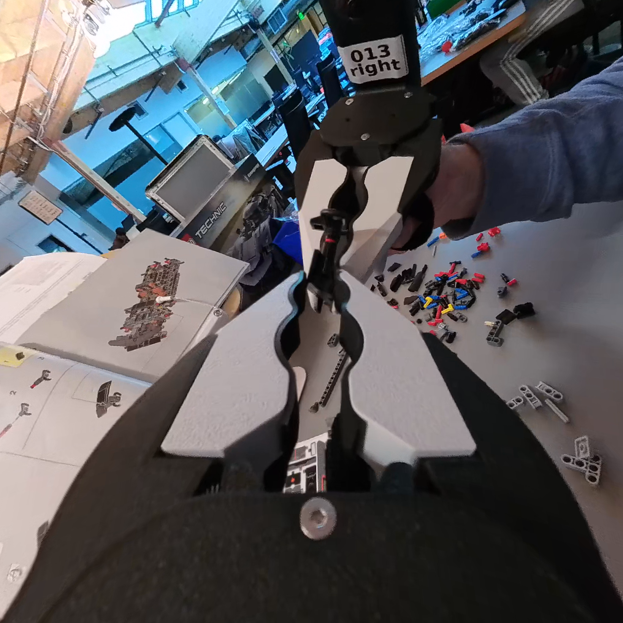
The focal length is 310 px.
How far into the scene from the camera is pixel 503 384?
0.313m

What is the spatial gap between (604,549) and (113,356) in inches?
19.34

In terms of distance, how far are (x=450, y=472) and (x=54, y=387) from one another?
0.407 m

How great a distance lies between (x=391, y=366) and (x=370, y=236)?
9.8 centimetres

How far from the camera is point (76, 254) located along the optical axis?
0.494 meters

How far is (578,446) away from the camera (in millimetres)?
244

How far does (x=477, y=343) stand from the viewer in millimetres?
358

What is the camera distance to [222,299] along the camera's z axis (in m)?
0.462

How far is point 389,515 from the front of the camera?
5.0 cm

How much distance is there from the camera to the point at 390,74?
192 millimetres

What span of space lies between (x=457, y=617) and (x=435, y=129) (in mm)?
211

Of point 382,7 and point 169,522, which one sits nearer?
point 169,522

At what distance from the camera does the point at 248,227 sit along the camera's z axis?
0.723 metres

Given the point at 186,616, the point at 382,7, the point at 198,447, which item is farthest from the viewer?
the point at 382,7

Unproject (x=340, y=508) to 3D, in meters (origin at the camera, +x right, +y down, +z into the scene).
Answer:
(0.005, 0.032, 0.051)

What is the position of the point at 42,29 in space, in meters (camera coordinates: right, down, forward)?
(-3.487, -3.689, 4.019)

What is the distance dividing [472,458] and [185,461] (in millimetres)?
58

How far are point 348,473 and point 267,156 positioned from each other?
293.2 cm

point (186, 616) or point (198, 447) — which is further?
point (198, 447)

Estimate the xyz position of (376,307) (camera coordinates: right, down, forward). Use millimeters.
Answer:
(23, -2, 106)

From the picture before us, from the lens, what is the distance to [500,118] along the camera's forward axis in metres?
1.905

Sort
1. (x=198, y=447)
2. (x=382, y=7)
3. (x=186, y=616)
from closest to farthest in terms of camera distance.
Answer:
(x=186, y=616)
(x=198, y=447)
(x=382, y=7)
